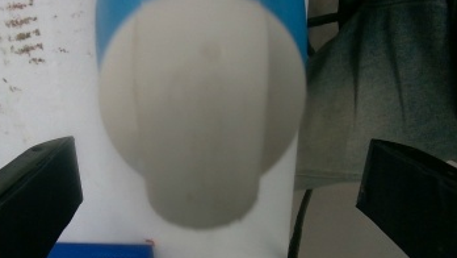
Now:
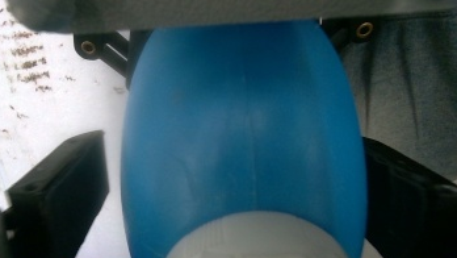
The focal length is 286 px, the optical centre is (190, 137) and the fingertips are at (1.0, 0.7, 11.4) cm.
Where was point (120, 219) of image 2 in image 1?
[110, 195]
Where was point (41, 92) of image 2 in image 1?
[34, 65]
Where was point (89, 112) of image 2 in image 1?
[82, 85]
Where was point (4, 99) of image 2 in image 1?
out of view
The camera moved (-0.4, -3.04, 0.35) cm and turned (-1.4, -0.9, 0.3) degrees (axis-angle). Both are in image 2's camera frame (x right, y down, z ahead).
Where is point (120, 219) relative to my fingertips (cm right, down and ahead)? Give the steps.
Match in image 1: (110, 195)
Lens distortion: small
Corrected for the turn = (110, 195) rotated by (1.4, 0.9, -0.3) degrees = (115, 188)
Disparity in y = 188 - 219 = -31 px
Pixels from centre = 188 - 137 = 51 px
Depth = (focal length * move down - pixels from centre * move ahead) / disparity = (286 * (-3.04) - 51 * 0.35) / (-31) = (-869.44 - 17.85) / (-31) = -887.29 / (-31) = 28.6 cm
Right of the camera = (x - centre x) * depth / focal length = (120 - 190) * 28.6 / 286 = -7.0 cm
Down from the camera = (y - centre y) * depth / focal length = (219 - 137) * 28.6 / 286 = 8.2 cm
Offset = (right, down, depth) - fingertips = (-7.0, 8.2, 28.6) - (1.0, 0.7, 11.4) = (-8.0, 7.5, 17.2) cm
Between the fingers? no
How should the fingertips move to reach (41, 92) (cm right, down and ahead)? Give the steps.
Match in image 1: (34, 65)
Lens distortion: small
Corrected for the turn = (34, 65) rotated by (1.4, 0.9, -0.3) degrees = (38, 59)
Disparity in y = 59 - 92 = -33 px
Pixels from centre = 59 - 137 = -78 px
Depth = (focal length * move down - pixels from centre * move ahead) / disparity = (286 * (-3.04) - (-78) * 0.35) / (-33) = (-869.44 - (-27.3)) / (-33) = -842.14 / (-33) = 25.5 cm
Right of the camera = (x - centre x) * depth / focal length = (41 - 190) * 25.5 / 286 = -13.3 cm
Down from the camera = (y - centre y) * depth / focal length = (92 - 137) * 25.5 / 286 = -4.0 cm
Offset = (right, down, depth) - fingertips = (-13.3, -4.0, 25.5) - (1.0, 0.7, 11.4) = (-14.3, -4.7, 14.1) cm
Between the fingers? no
